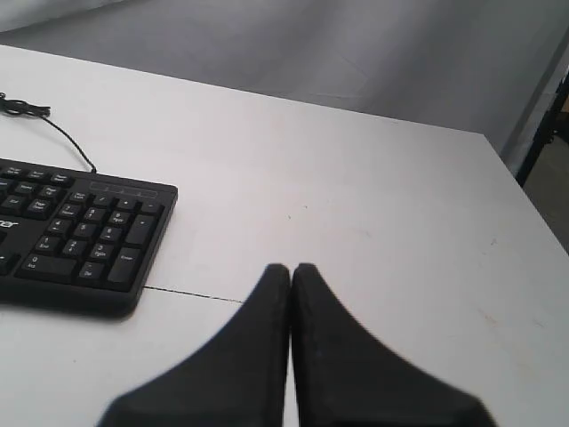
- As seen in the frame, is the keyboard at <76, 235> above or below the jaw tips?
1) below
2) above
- 2) above
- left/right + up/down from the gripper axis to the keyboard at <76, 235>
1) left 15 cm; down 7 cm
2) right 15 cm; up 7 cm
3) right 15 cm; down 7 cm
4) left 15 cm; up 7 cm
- 1) left 15 cm; down 7 cm
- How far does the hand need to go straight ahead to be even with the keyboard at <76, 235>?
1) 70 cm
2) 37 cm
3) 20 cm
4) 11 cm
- 3) 20 cm
